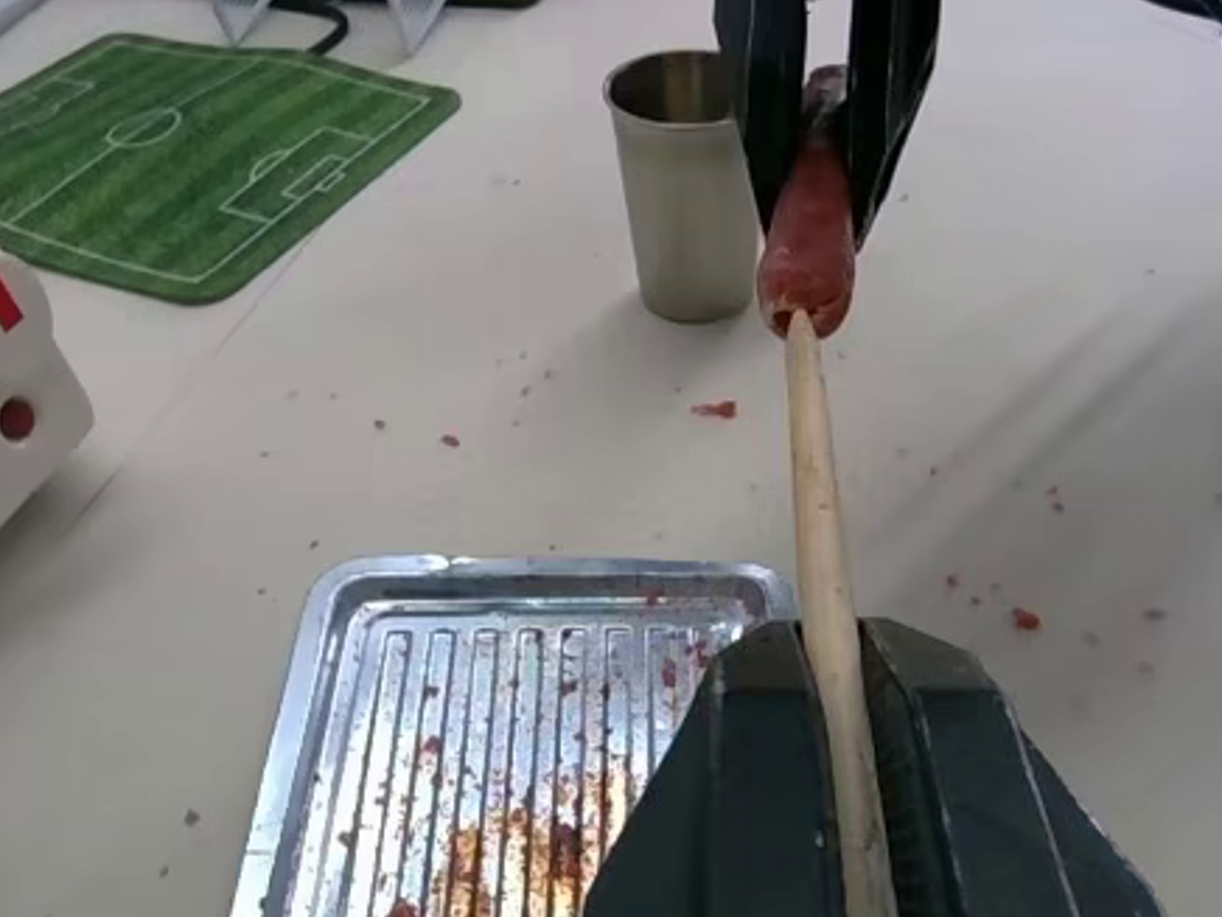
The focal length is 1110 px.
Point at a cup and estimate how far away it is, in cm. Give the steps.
Position in the image: (685, 180)
Edge pixels: (661, 54), (711, 322)
Size in pixels = √((711 - 661)² + (322 - 54)²) = 273 px
Real size ≈ 9.5 cm
Distance = focal length · real size / size in pixels = 1110 · 9.5 / 273 = 38.6 cm
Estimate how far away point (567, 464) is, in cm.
36.5
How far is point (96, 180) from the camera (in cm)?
49.3
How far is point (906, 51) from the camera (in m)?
0.186
